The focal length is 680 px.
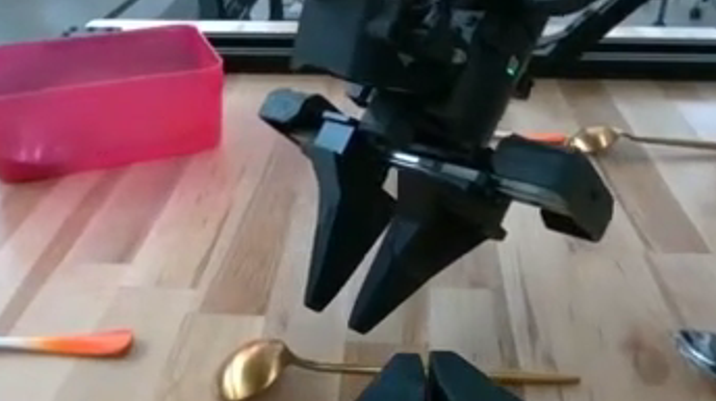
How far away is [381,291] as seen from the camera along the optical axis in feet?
0.986

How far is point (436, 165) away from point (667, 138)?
0.332 metres

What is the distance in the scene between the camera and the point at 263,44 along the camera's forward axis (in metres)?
0.723

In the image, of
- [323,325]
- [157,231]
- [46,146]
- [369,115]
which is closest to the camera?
[369,115]

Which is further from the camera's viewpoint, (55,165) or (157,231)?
(55,165)

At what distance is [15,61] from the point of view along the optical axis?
0.568 metres

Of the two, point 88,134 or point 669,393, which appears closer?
point 669,393

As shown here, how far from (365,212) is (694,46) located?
0.523m

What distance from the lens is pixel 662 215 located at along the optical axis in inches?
17.70

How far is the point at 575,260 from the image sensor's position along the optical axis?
1.334 feet

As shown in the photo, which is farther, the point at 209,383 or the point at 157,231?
the point at 157,231

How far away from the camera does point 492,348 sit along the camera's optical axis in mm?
338

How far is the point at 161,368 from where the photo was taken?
330 mm

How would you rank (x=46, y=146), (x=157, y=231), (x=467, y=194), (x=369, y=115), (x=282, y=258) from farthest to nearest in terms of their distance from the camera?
1. (x=46, y=146)
2. (x=157, y=231)
3. (x=282, y=258)
4. (x=369, y=115)
5. (x=467, y=194)

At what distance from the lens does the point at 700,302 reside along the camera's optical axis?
0.368 m

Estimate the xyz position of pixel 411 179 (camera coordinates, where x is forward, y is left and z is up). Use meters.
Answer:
(0.295, -0.023, 0.008)

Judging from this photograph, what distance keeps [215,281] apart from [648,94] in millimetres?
458

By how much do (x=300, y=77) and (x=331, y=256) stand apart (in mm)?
391

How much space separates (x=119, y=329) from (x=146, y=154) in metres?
0.202

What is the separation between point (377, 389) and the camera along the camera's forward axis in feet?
0.283

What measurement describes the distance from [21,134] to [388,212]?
0.940ft

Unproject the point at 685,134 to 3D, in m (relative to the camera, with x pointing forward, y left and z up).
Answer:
(0.561, -0.272, 0.055)

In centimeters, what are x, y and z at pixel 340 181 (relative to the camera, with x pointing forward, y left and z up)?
(32.4, 0.8, 0.8)
